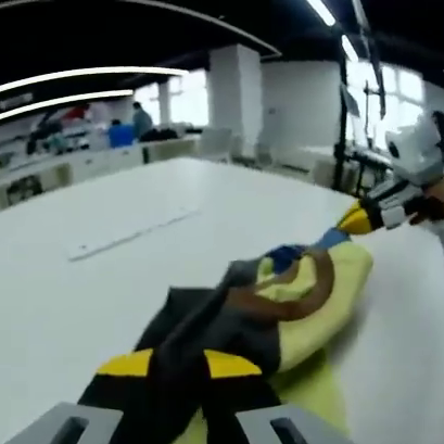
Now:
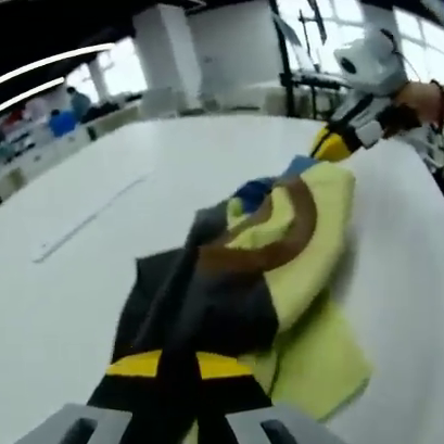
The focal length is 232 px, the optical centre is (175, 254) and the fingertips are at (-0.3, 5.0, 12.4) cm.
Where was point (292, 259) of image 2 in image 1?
[303, 318]
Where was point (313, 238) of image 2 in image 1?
[324, 305]
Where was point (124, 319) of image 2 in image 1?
[146, 336]
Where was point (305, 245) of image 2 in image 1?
[316, 310]
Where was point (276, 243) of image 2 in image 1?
[293, 302]
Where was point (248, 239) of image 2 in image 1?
[272, 292]
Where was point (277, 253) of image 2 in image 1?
[292, 310]
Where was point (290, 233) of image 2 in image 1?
[306, 298]
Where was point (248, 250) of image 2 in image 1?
[271, 300]
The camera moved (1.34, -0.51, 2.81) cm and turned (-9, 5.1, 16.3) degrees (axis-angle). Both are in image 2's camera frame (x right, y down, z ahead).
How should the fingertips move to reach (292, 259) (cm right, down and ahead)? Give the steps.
In image 1: (303, 318)
Lens distortion: too large to triangulate
Estimated depth ≈ 13.7 cm
Right of the camera ≈ 7.6 cm
Down from the camera ≈ 0.3 cm
Offset = (right, down, depth) - fingertips = (7.6, 0.3, 13.7) - (-0.3, 5.0, 12.4) = (7.9, -4.7, 1.3) cm
Between the fingers? no
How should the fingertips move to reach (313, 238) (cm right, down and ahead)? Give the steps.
In image 1: (324, 305)
Lens distortion: too large to triangulate
Estimated depth ≈ 14.2 cm
Right of the camera ≈ 9.7 cm
Down from the camera ≈ -1.2 cm
Offset = (right, down, depth) - fingertips = (9.7, -1.2, 14.2) - (-0.3, 5.0, 12.4) = (10.0, -6.2, 1.8) cm
Between the fingers? no
